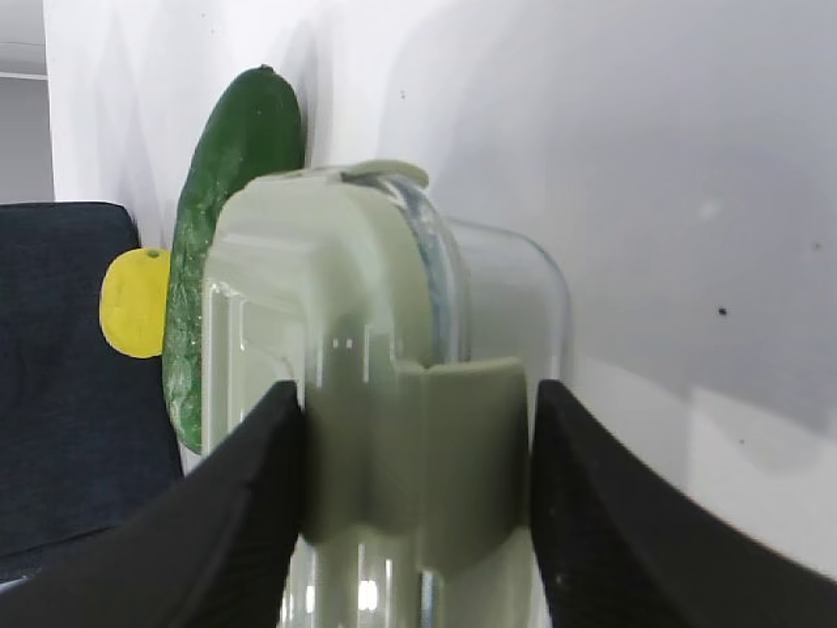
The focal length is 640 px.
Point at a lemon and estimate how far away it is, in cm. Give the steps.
Pixel: (135, 287)
Opposite edges: (128, 355), (138, 248)
Size in the image = sqrt((138 - 128)^2 + (355 - 248)^2) = 107 px
Physical size: about 6.3 cm
Distance = focal length * physical size / size in the image = 640 * 6.3 / 107 = 37.7 cm
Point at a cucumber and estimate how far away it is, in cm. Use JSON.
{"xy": [251, 138], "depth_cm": 24.0}
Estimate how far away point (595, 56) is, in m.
0.140
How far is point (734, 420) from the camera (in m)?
0.121
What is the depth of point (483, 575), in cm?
10.2
